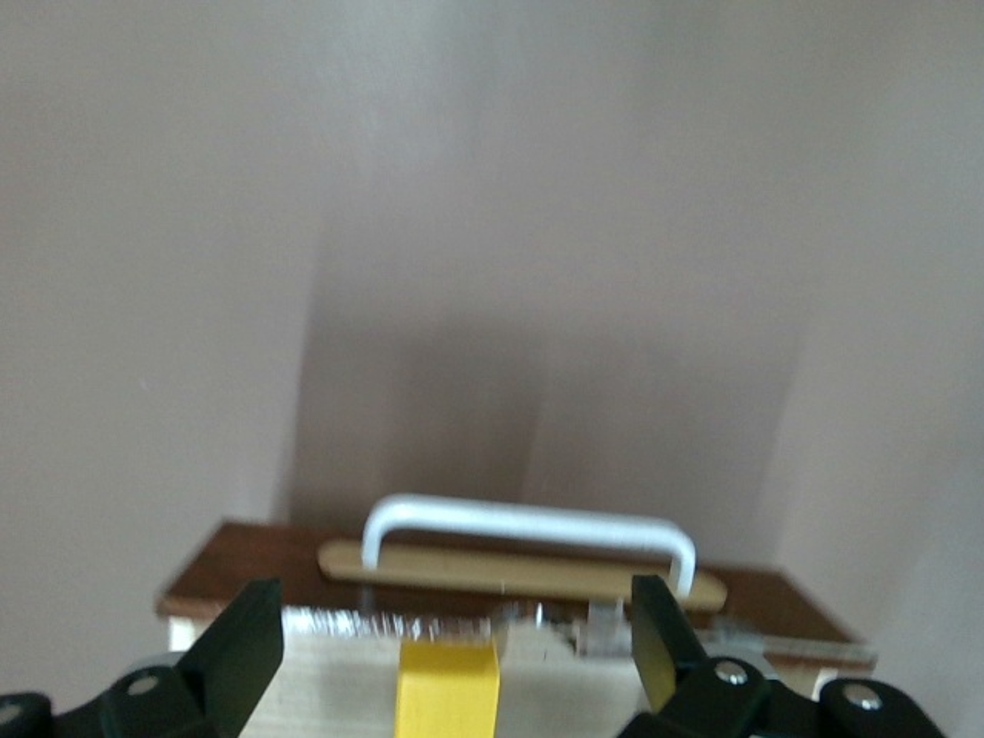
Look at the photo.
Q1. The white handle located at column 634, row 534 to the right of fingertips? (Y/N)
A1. Y

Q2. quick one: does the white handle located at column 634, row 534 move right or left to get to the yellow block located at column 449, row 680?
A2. left

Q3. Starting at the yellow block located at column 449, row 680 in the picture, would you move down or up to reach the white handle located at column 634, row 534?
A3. up

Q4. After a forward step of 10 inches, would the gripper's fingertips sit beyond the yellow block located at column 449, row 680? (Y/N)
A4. Y

